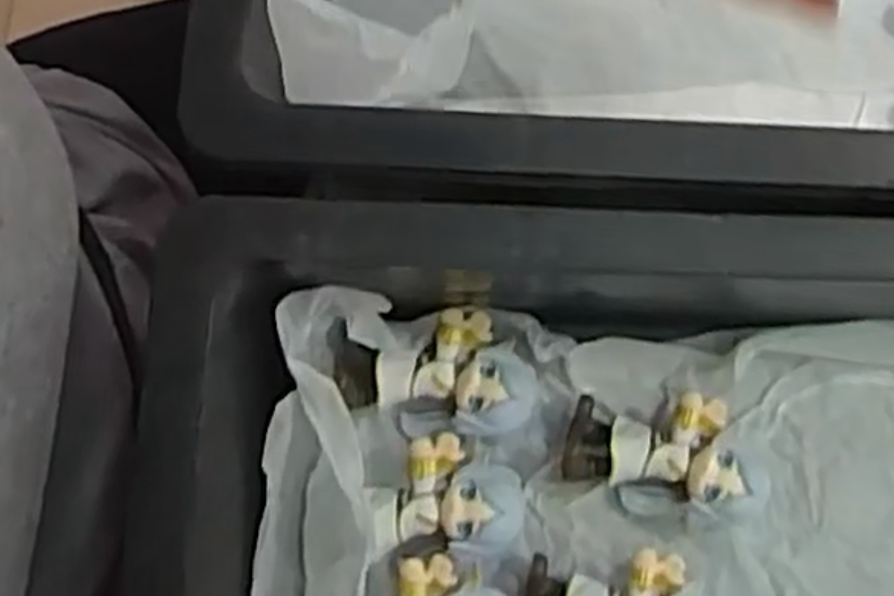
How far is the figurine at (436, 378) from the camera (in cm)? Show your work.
Endpoints: (336, 351), (537, 391)
Physical span: about 6.5 cm
Apparent span = sqrt((537 - 336)^2 + (391 - 351)^2) = 205 px
Focal length: about 1040 px
Depth = focal length * physical span / apparent span = 1040 * 6.5 / 205 = 33.0 cm
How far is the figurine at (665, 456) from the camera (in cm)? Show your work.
Endpoints: (559, 456), (749, 489)
Physical span: about 6.1 cm
Apparent span = sqrt((749 - 559)^2 + (489 - 456)^2) = 193 px
Depth = focal length * physical span / apparent span = 1040 * 6.1 / 193 = 32.9 cm
